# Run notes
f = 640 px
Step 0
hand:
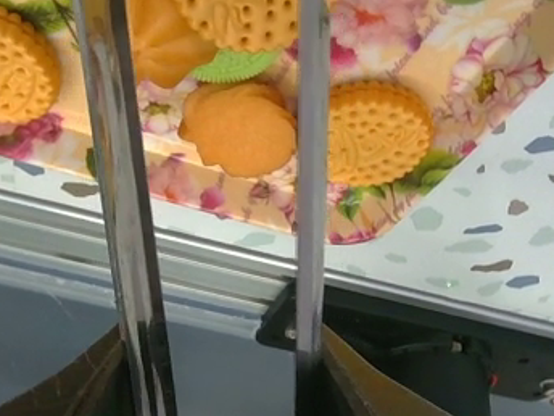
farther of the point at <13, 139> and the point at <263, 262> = The point at <263, 262>
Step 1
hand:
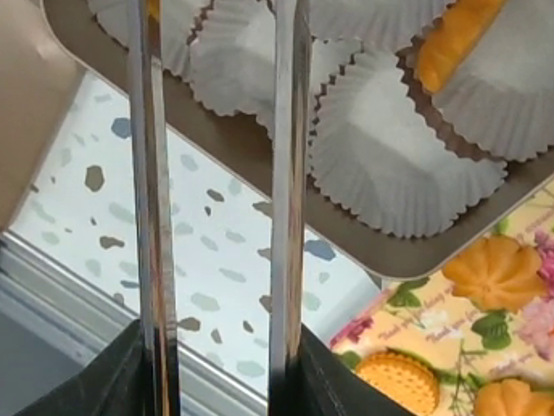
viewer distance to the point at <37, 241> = 0.417 m
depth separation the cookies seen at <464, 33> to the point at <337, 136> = 0.068 m
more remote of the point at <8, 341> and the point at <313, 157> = The point at <8, 341>
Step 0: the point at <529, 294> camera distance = 0.339 m
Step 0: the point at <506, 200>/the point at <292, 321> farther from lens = The point at <292, 321>
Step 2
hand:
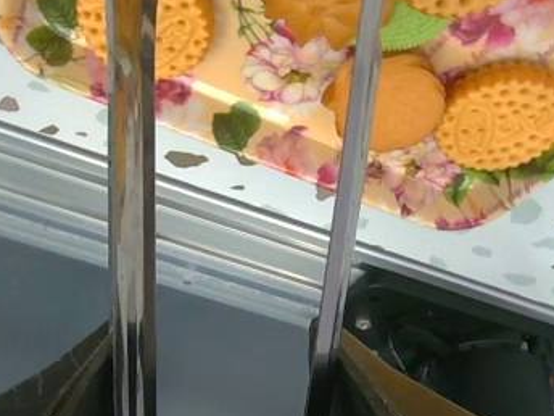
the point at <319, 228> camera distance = 0.324 m
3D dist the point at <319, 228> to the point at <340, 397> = 0.215 m
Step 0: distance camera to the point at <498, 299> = 0.346 m
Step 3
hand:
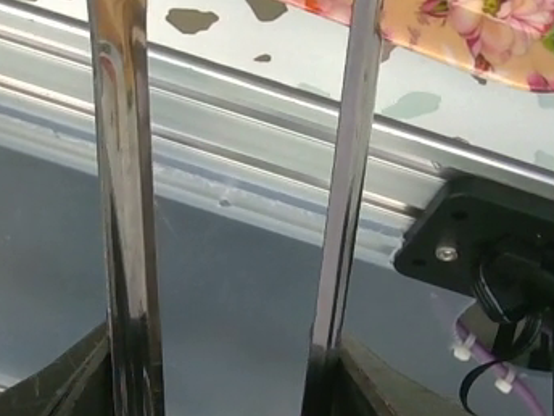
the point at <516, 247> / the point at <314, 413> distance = 0.190 m
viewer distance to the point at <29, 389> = 0.094 m
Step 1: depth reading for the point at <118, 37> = 0.262 m
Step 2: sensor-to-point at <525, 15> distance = 0.216 m
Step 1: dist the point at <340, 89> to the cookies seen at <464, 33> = 0.059 m
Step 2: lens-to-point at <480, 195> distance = 0.280 m
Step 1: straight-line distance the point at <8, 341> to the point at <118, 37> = 0.337 m
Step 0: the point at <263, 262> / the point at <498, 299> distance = 0.129 m
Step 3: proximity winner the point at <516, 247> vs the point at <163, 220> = The point at <516, 247>
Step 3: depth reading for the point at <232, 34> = 0.233 m
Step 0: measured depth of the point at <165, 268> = 0.337 m
